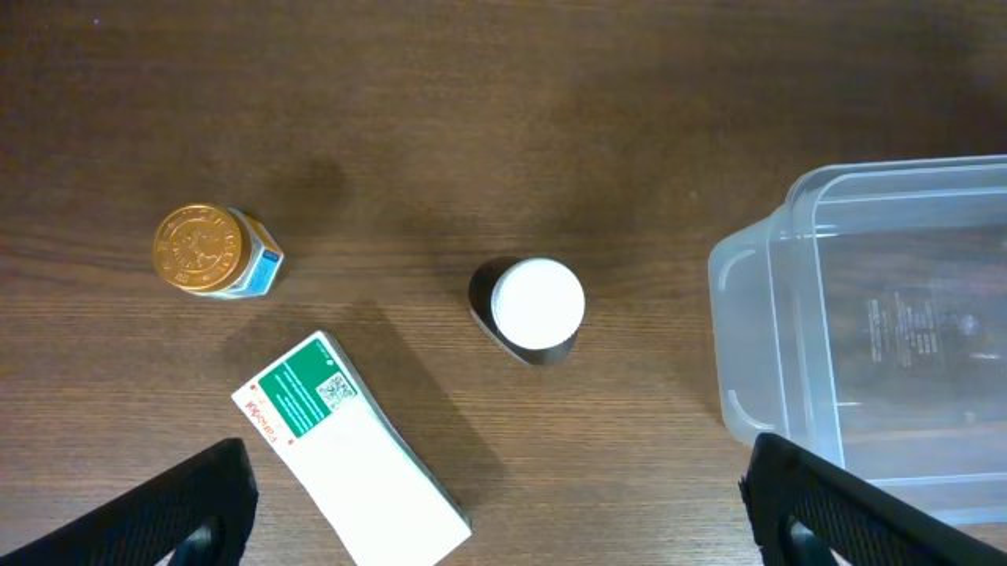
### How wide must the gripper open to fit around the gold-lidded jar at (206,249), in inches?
It measures about 1.5 in.

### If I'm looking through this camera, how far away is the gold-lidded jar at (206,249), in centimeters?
Looks like 22.1 cm.

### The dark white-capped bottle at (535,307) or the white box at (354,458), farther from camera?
I think the white box.

